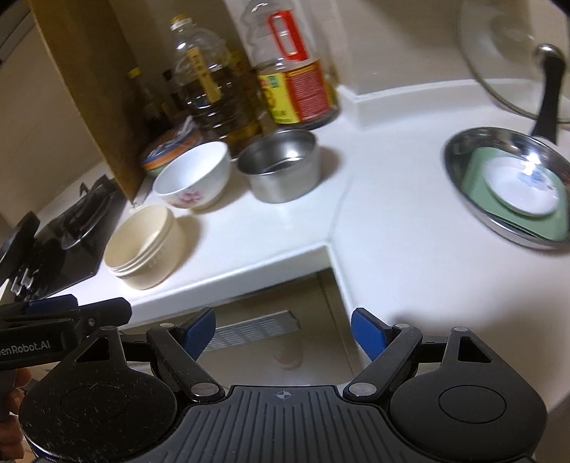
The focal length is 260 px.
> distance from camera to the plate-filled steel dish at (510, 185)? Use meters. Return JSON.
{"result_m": 0.226}
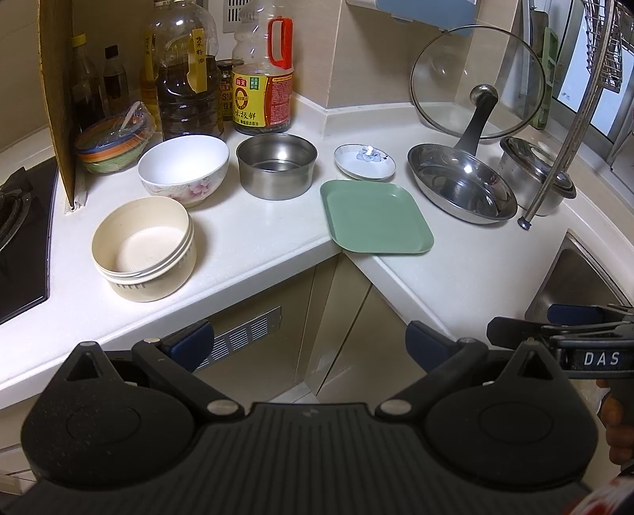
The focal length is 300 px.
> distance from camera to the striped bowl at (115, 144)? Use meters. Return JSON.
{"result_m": 0.363}
